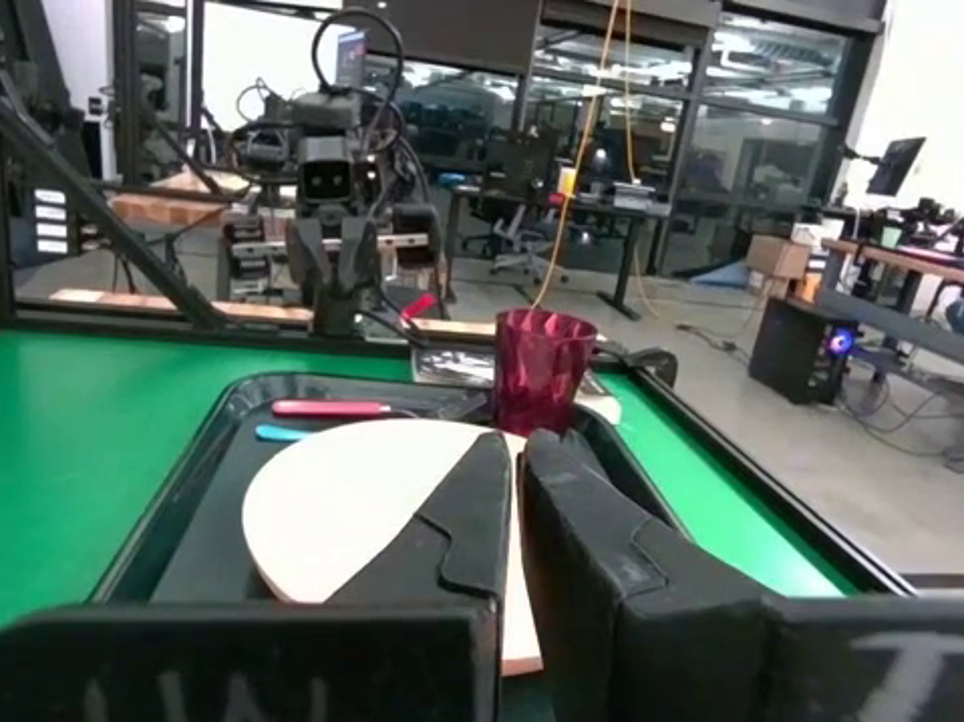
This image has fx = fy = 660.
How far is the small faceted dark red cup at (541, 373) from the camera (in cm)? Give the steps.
Real span ≈ 7.2 cm
Edge pixels: (496, 371), (582, 375)
Span in pixels = √((582 - 496)² + (375 - 371)²) = 86 px
Depth = focal length × real span / span in pixels = 660 × 7.2 / 86 = 55.3 cm
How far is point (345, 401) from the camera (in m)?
0.603
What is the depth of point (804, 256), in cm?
488.8
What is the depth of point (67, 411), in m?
0.521
